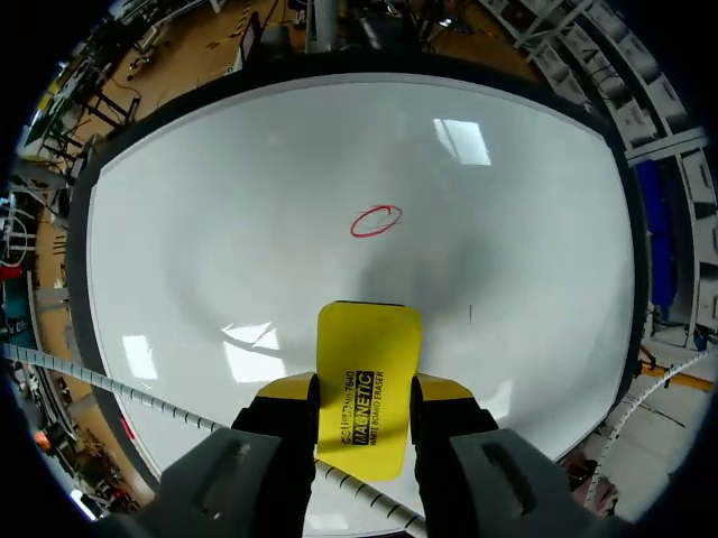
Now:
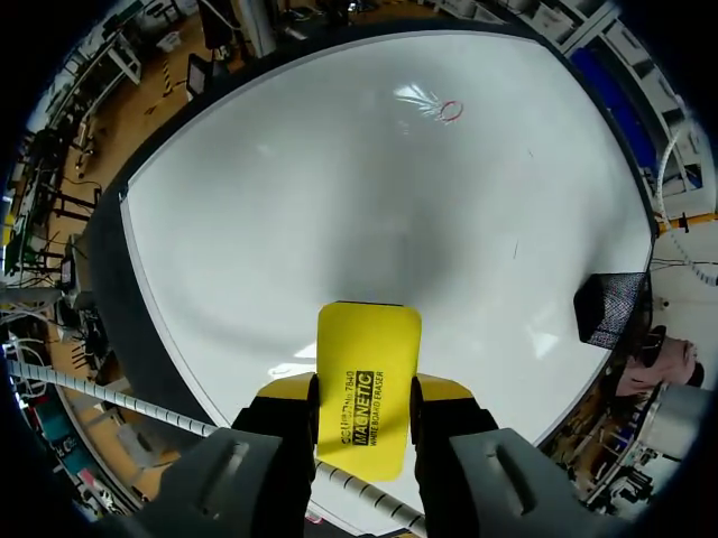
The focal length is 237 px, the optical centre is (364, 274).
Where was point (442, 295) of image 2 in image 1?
hidden
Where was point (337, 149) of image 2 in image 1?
[213, 239]
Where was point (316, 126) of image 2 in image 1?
[211, 201]
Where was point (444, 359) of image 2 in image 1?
hidden
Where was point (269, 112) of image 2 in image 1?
[188, 163]
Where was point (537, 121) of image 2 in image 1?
[523, 260]
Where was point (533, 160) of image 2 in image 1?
[467, 321]
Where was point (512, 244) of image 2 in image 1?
hidden
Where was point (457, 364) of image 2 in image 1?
hidden
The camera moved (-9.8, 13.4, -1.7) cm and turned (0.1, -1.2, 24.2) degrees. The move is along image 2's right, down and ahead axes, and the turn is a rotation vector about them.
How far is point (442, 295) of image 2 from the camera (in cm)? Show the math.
In image 1: hidden, so can't triangulate
Estimated depth ≈ 19.0 cm
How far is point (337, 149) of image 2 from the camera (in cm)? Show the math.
In image 1: (213, 239)
Lens distortion: too large to triangulate
Estimated depth ≈ 18.6 cm
